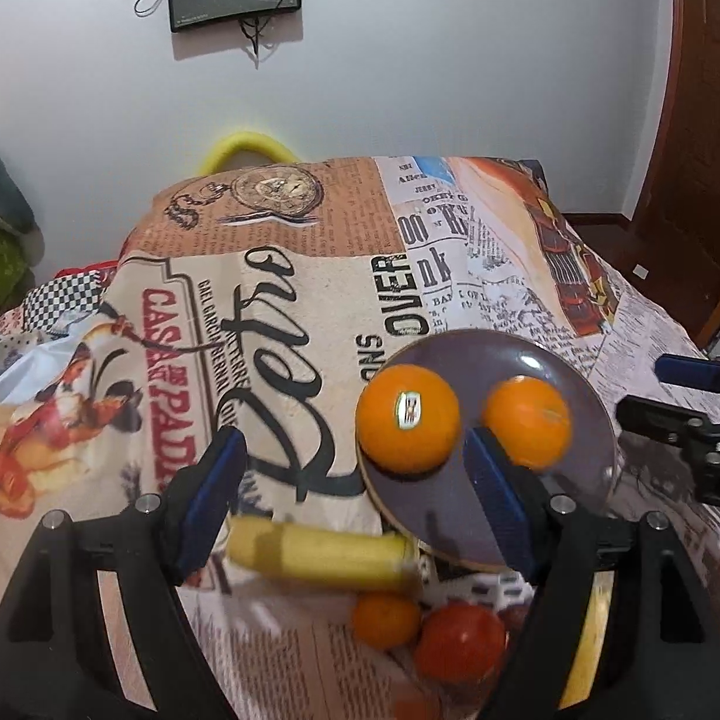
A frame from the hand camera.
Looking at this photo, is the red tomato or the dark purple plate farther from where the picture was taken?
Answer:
the dark purple plate
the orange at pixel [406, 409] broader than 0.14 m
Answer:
no
